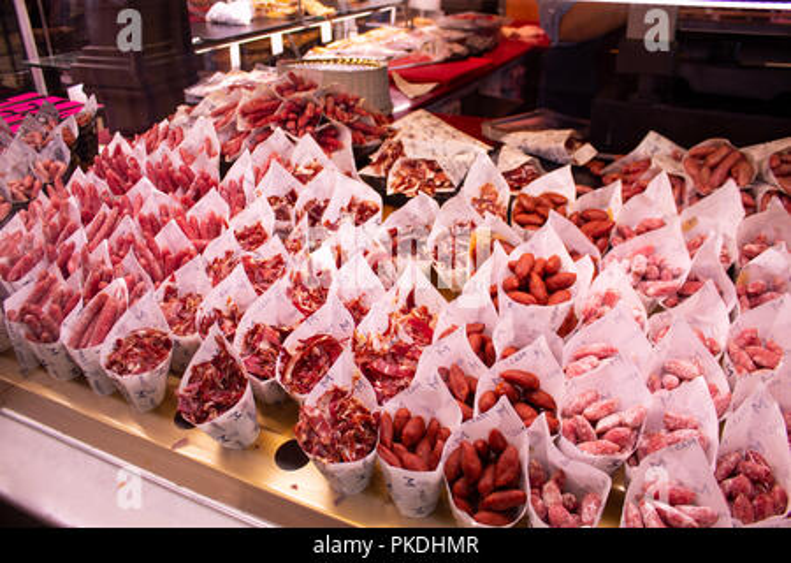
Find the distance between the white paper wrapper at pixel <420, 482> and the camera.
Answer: 0.955 meters
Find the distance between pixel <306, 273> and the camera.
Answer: 1.243 meters
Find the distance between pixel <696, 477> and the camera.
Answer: 0.928 meters
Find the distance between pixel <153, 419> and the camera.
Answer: 1.143 meters
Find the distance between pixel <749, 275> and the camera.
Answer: 1.274 meters
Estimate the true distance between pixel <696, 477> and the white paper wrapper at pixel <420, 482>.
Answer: 0.305 meters
